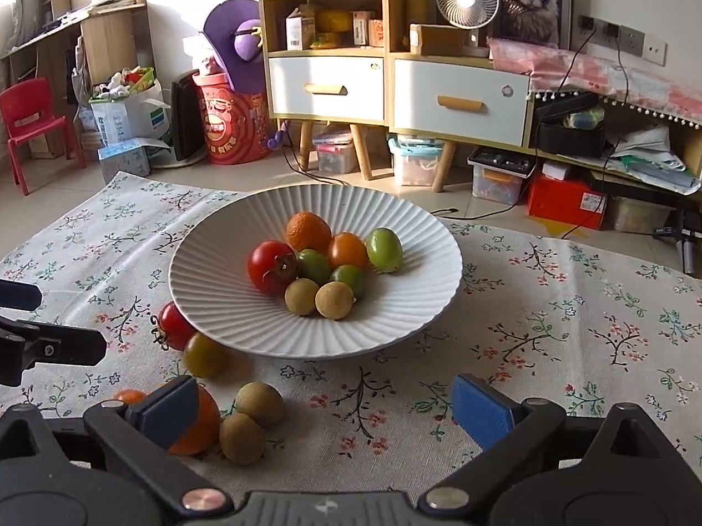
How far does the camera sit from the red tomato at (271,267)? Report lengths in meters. 0.276 meters
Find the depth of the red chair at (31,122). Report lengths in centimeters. 154.0 centimeters
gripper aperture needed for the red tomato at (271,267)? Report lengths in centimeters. 3.5 centimeters
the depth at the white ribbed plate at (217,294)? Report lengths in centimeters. 27.8 centimeters
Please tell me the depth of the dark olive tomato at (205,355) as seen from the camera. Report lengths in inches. 9.6 inches
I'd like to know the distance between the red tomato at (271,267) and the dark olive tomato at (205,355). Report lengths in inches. 2.9 inches
